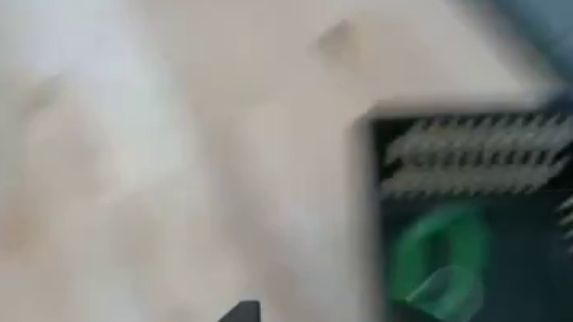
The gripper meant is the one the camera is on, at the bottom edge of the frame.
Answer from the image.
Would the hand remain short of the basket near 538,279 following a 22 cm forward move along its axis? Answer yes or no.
No
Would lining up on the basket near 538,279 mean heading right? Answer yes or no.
Yes
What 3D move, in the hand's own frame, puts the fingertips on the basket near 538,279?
Right by 10.7 cm, down by 4.3 cm, forward by 10.9 cm
